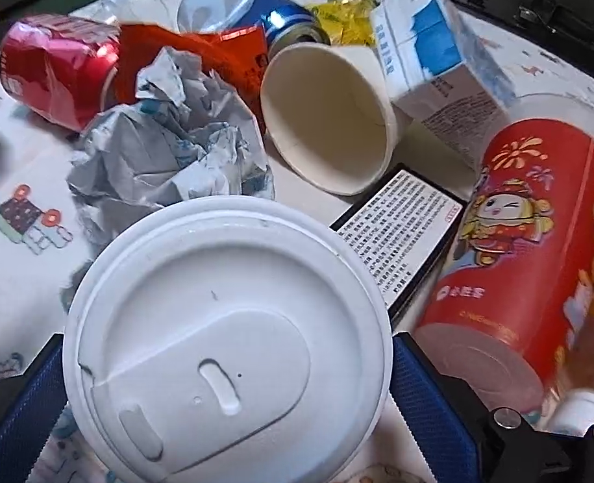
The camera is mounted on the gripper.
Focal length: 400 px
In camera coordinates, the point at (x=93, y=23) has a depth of 17.6cm.
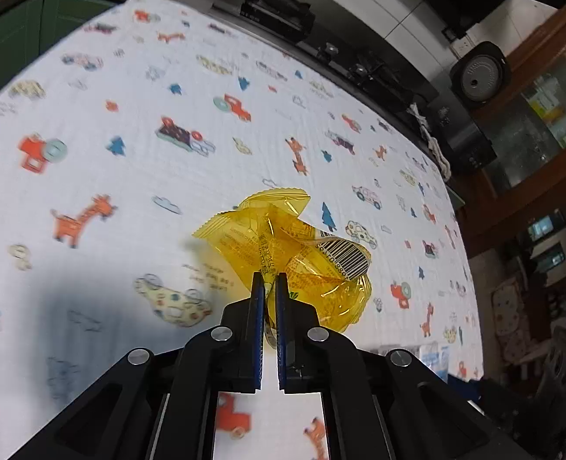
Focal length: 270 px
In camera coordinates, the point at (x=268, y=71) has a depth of 35.2cm.
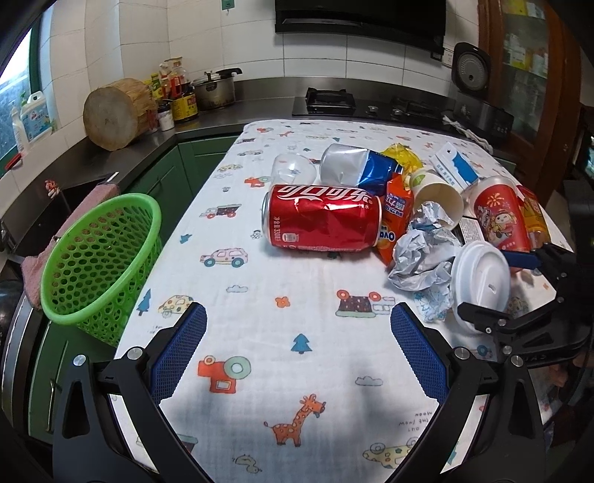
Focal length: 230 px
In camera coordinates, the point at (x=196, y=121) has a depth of 79.7cm.
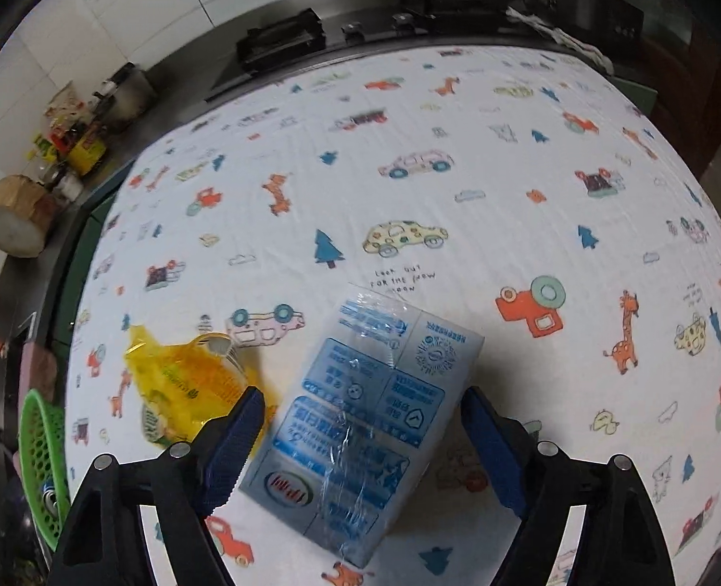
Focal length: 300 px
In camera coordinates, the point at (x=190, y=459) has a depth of 6.1cm.
